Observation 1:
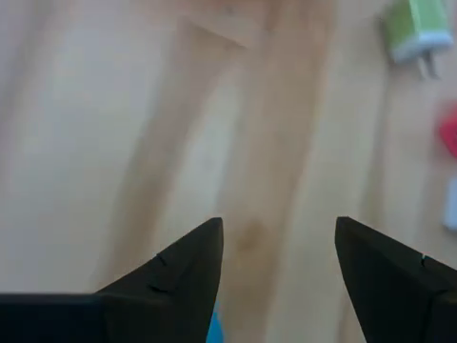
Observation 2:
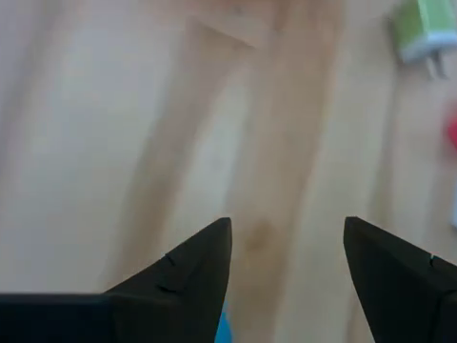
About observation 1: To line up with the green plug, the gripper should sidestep right.
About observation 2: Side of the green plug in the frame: right.
